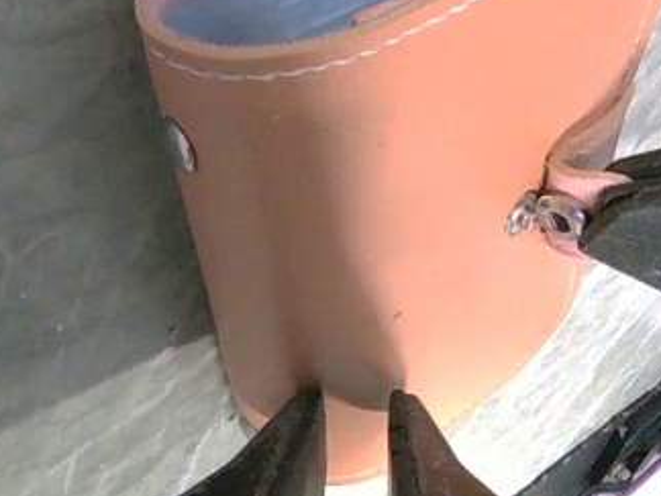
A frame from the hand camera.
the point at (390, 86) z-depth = 0.098 m
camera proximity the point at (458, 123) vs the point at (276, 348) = The point at (458, 123)
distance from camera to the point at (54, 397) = 0.135 m
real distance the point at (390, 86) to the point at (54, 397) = 0.073 m
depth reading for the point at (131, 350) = 0.141 m
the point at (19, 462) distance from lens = 0.138 m
